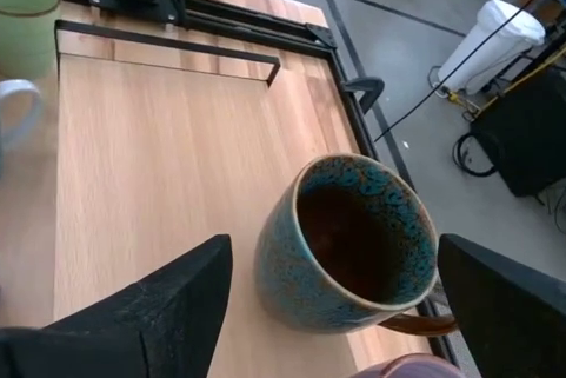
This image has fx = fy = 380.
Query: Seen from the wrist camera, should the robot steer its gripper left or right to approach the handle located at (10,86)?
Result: Left
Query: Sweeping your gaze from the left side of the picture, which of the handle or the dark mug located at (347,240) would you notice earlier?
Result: The handle
